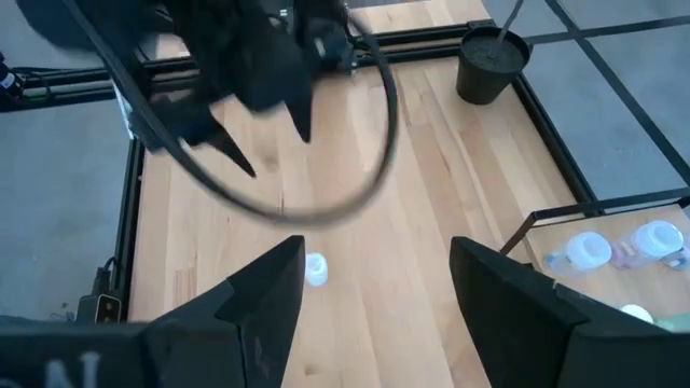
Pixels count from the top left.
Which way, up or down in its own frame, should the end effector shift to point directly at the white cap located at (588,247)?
down
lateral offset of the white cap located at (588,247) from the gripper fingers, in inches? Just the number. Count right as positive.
8.6
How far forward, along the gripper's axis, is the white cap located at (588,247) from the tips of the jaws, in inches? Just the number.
7.4
